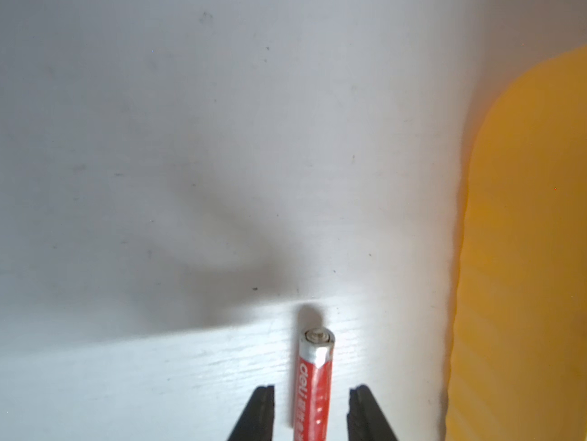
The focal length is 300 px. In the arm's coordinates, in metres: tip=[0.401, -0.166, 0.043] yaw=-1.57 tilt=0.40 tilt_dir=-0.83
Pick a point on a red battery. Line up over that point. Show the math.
Red battery: pixel (312, 397)
Where the gripper would land: (300, 363)
Gap right in the picture ≈ 0.004 m
Gap up in the picture ≈ -0.013 m
Picture right, in the arm's axes = (cos(yaw), sin(yaw)) = (cos(-1.57), sin(-1.57)) = (0.001, -1.000)
Picture up, in the arm's axes = (-sin(yaw), cos(yaw)) = (1.000, 0.001)
Move = gap right · picture right + gap up · picture up = 0.004 · (0.001, -1.000) + (-0.013) · (1.000, 0.001) = (-0.013, -0.004) m
Goal = tip + move = (0.401, -0.166) + (-0.013, -0.004) = (0.388, -0.170) m
Length of the move = √((-0.013)² + (-0.004)²) = 0.014 m
Already lined up (within 0.02 m)? 0.014 < 0.02, so yes
